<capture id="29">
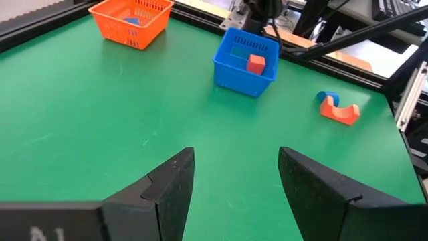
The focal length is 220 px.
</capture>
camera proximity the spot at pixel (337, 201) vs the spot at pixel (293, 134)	the spot at pixel (337, 201)
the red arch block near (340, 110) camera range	0.413 m
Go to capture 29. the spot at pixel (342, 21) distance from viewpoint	0.757 m
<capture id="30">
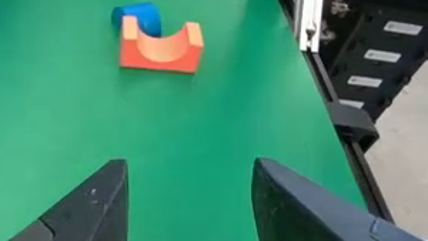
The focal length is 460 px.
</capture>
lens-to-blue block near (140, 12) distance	0.365 m
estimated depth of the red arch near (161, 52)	0.356 m
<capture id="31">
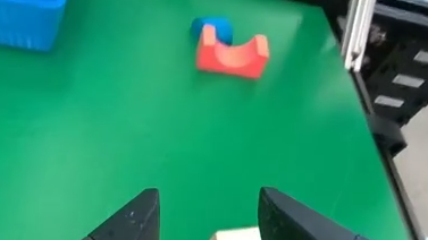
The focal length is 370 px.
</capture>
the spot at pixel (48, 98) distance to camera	0.276 m
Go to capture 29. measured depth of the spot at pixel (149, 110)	0.341 m
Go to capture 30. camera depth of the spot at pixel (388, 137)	1.785 m
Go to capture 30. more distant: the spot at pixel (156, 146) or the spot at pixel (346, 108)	the spot at pixel (346, 108)
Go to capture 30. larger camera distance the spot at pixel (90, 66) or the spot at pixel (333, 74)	the spot at pixel (333, 74)
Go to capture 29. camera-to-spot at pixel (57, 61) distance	0.370 m
